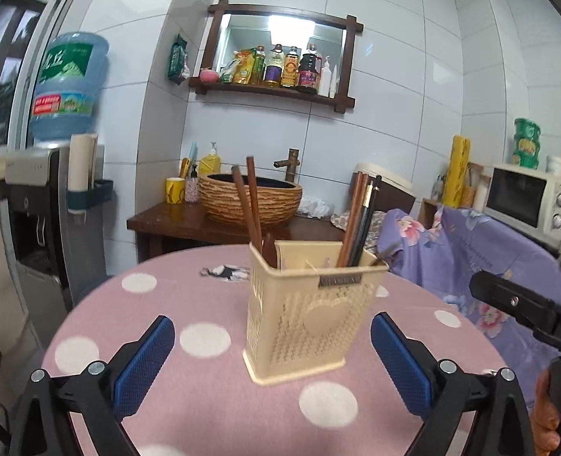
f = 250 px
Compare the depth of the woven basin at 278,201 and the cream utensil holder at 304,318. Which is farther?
The woven basin is deeper.
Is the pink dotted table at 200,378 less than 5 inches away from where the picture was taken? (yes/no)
No.
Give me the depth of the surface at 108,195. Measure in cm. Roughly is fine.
67 centimetres from the camera.
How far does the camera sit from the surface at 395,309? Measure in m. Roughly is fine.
I'd say 0.45 metres.
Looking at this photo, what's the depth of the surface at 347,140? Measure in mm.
About 1101 millimetres.
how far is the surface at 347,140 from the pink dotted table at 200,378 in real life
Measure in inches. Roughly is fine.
44 inches or so.
